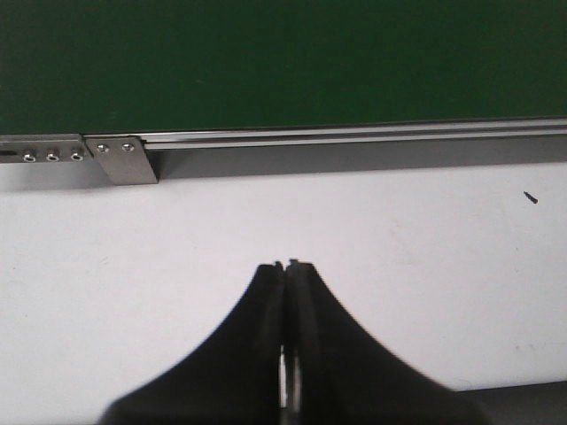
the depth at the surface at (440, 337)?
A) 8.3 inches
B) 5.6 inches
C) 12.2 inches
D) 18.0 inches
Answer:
C)
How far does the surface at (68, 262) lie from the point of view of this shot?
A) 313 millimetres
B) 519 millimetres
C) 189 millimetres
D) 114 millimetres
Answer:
A)
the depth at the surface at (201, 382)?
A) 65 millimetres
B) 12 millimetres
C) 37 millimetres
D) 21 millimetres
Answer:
A)
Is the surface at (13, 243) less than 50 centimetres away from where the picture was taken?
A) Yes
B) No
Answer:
A)
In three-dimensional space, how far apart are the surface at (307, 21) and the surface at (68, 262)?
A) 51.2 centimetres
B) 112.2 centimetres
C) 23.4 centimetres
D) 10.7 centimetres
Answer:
C)
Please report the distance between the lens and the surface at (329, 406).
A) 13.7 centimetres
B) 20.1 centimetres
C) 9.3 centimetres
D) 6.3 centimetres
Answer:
D)
